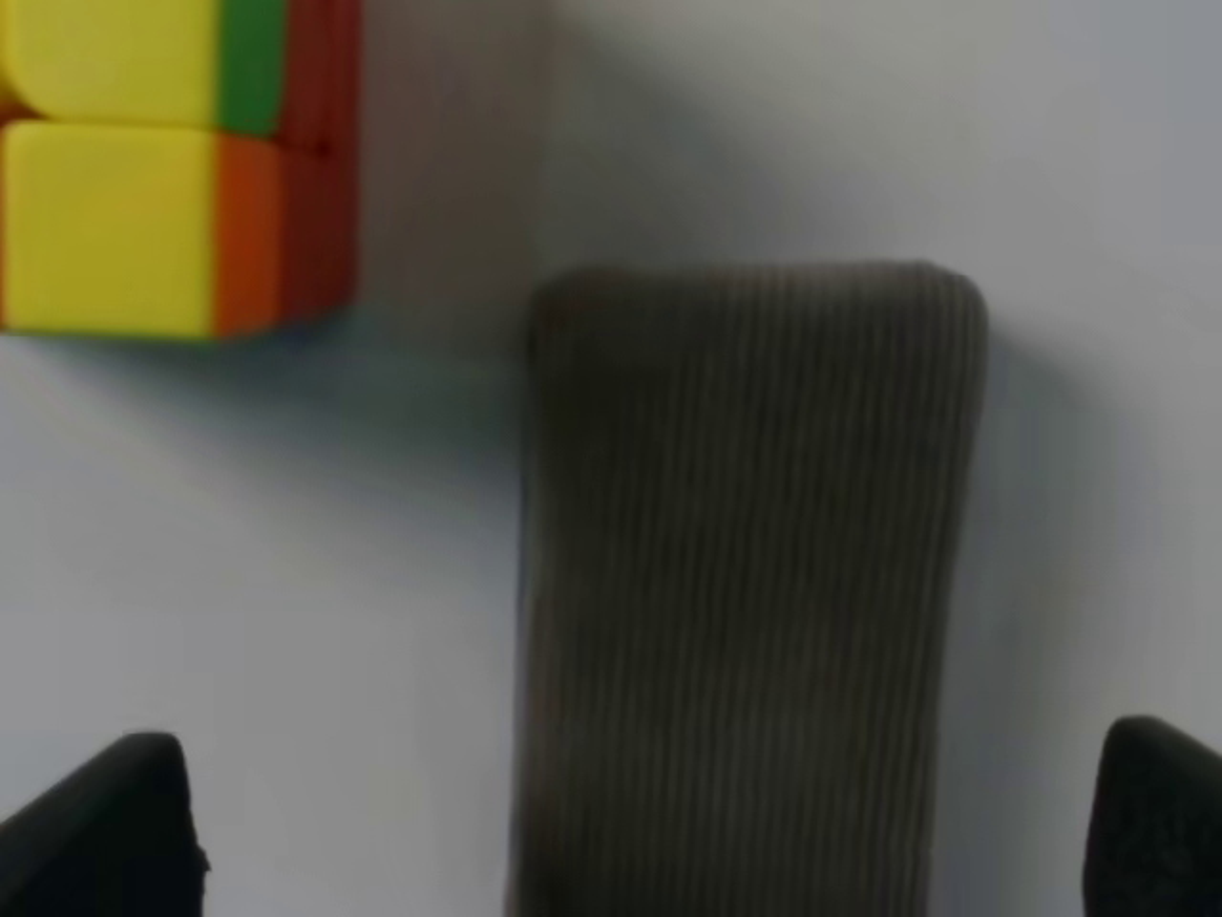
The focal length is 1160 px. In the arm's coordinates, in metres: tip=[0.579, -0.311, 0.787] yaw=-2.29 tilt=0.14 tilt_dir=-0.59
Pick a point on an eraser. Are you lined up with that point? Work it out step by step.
Eraser: pixel (745, 575)
Spot straight below the gripper: (628, 598)
Error right in the picture ≈ 0.016 m
Error up in the picture ≈ 0.003 m
Picture right, in the arm's axes = (cos(yaw), sin(yaw)) = (cos(-2.29), sin(-2.29)) = (-0.659, -0.752)
Picture up, in the arm's axes = (-sin(yaw), cos(yaw)) = (0.752, -0.659)
Move = error right × picture right + error up × picture up = 0.016 × (-0.659, -0.752) + 0.003 × (0.752, -0.659) = (-0.008, -0.014) m
New position = tip + move = (0.579, -0.311) + (-0.008, -0.014) = (0.571, -0.325) m
Length of the move = √((-0.008)² + (-0.014)²) = 0.016 m
Lined up (within 0.02 m)? 0.016 < 0.02, so yes
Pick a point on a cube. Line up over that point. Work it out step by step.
Cube: pixel (174, 161)
Spot straight below the gripper: (628, 598)
Error right in the picture ≈ -0.045 m
Error up in the picture ≈ 0.058 m
Picture right, in the arm's axes = (cos(yaw), sin(yaw)) = (cos(-2.29), sin(-2.29)) = (-0.659, -0.752)
Picture up, in the arm's axes = (-sin(yaw), cos(yaw)) = (0.752, -0.659)
Move = error right × picture right + error up × picture up = -0.045 × (-0.659, -0.752) + 0.058 × (0.752, -0.659) = (0.073, -0.004) m
New position = tip + move = (0.579, -0.311) + (0.073, -0.004) = (0.652, -0.315) m
Length of the move = √(0.073² + (-0.004)²) = 0.073 m
Lined up before moving (within 0.02 m)? 0.073 ≥ 0.02, so no
